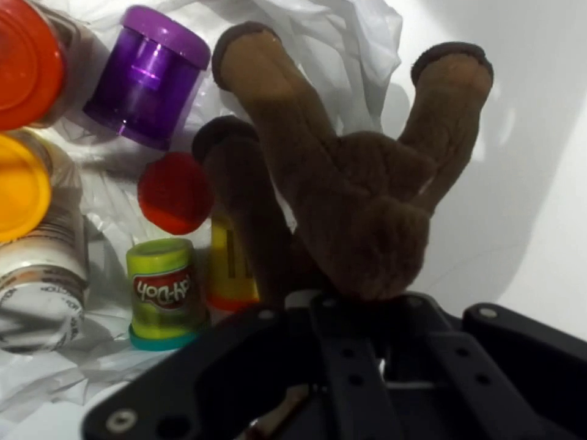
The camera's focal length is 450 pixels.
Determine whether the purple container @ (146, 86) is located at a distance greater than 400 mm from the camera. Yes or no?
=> no
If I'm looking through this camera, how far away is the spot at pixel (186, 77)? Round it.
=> 22 cm
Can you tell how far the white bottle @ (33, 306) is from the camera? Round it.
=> 19 cm
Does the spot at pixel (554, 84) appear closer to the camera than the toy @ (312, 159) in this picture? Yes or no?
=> no
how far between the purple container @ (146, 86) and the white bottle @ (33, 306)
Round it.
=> 11 cm
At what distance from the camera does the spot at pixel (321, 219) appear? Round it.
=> 13 cm
